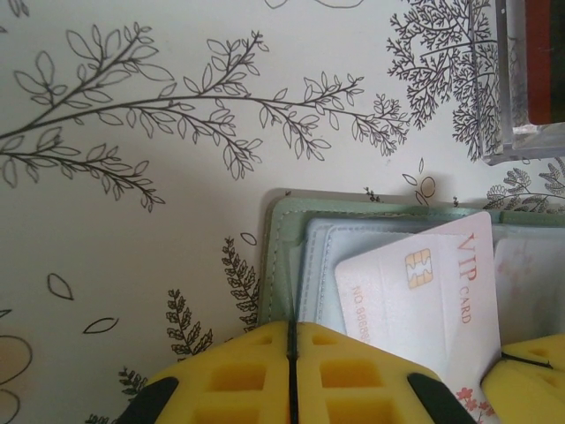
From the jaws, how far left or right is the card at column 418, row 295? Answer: Approximately 39 millimetres to the right.
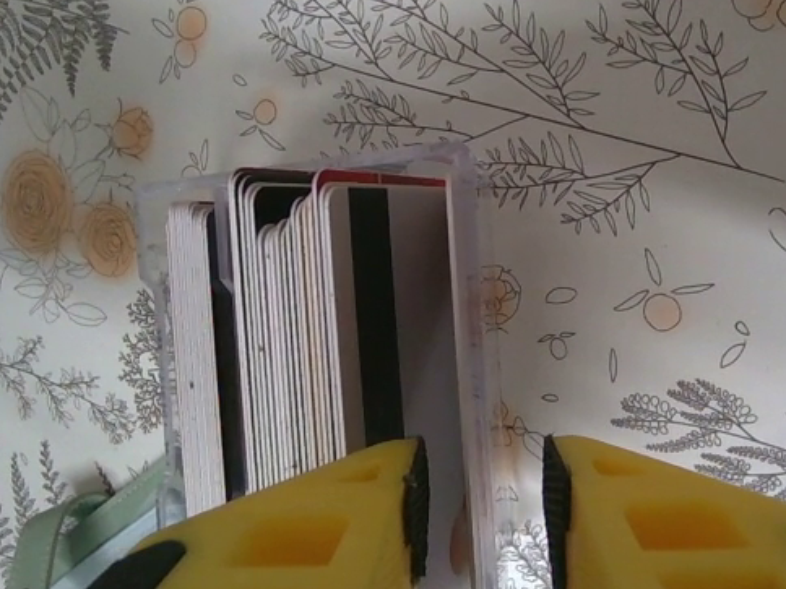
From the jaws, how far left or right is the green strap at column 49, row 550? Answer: Approximately 145 millimetres to the left.
